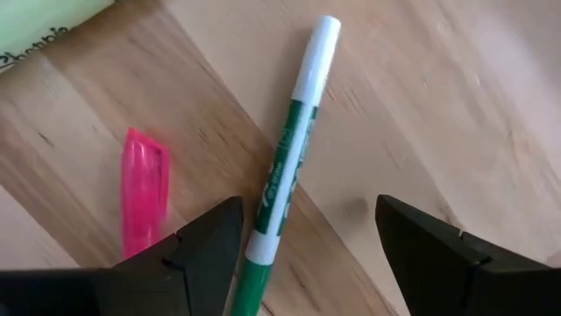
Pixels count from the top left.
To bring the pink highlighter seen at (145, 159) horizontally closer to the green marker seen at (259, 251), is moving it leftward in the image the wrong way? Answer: yes
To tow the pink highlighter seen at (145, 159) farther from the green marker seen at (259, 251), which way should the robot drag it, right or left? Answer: left
